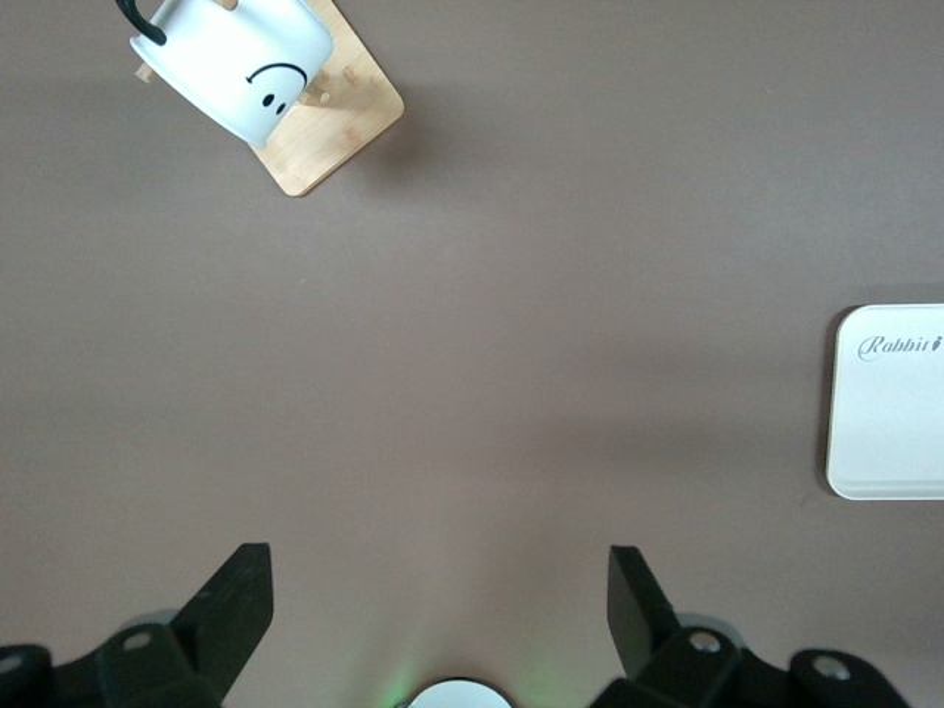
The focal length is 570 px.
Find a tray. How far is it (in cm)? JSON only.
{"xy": [894, 404], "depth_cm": 62.9}
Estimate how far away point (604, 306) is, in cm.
63.2
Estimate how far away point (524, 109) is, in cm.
60.4
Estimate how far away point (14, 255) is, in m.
0.655
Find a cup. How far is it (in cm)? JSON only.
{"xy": [242, 58], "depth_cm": 33.2}
